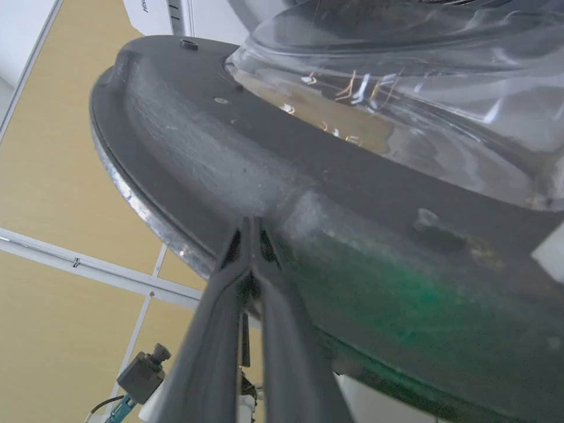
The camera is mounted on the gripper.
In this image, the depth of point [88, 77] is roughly 94.2 cm.
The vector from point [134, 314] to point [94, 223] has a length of 32.6 cm.
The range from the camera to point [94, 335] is 82.2 cm.
